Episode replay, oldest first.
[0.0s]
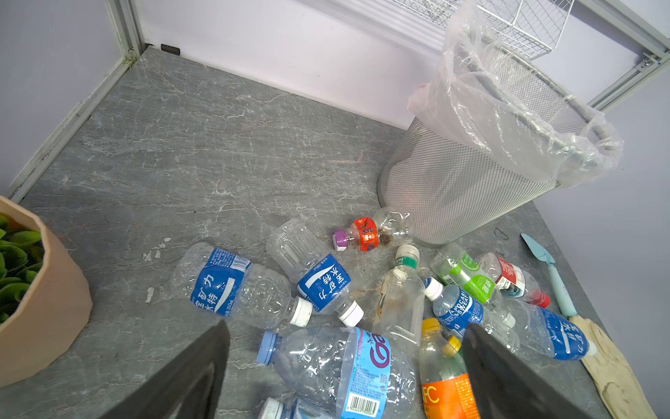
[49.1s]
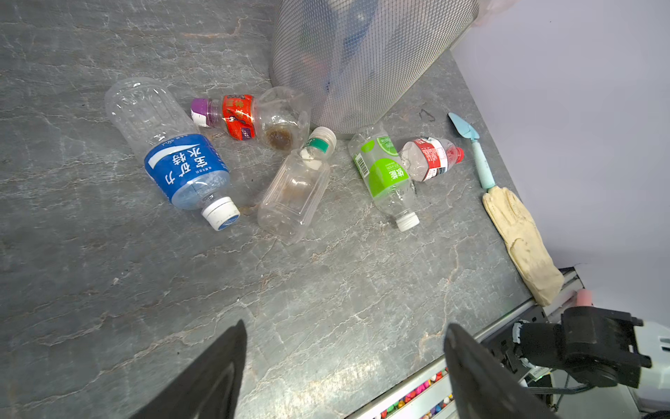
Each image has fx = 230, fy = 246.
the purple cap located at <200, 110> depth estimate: 29 cm
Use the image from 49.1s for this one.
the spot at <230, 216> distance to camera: 25 cm
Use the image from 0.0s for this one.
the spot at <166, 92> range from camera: 46 cm
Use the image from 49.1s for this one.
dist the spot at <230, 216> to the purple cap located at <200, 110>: 14 cm
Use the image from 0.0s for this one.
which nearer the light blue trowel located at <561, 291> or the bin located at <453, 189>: the bin
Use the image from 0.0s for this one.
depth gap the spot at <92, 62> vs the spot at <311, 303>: 11 cm
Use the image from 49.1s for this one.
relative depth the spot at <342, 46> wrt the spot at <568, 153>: -31 cm
